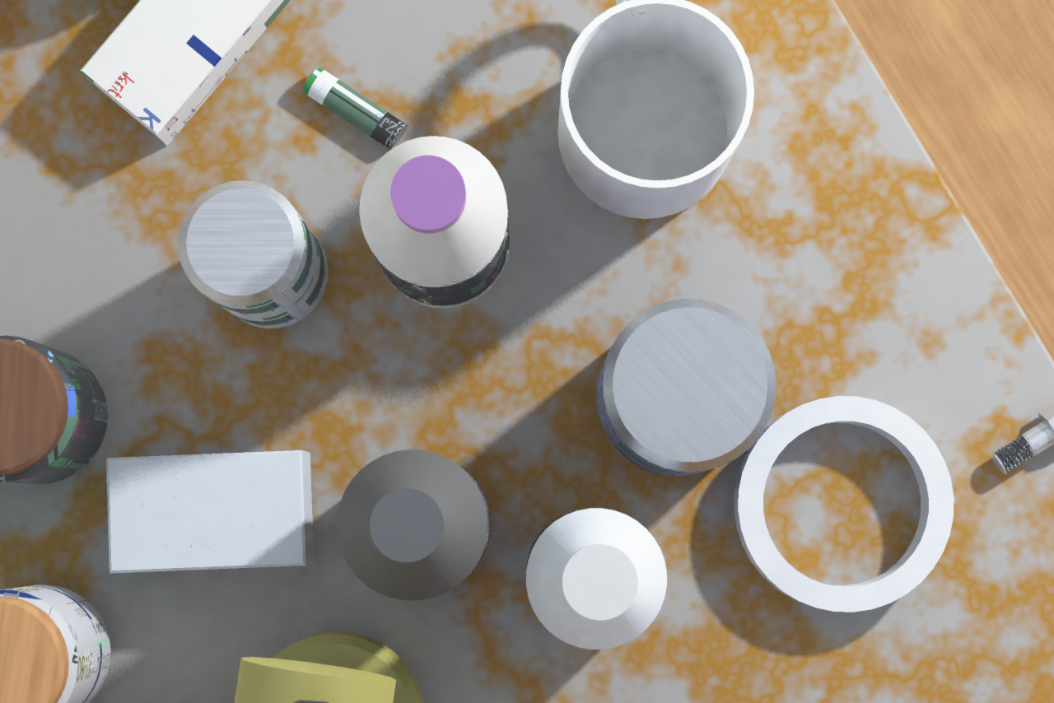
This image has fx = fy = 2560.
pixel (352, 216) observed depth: 120.2 centimeters
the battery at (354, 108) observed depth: 119.1 centimeters
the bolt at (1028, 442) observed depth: 118.0 centimeters
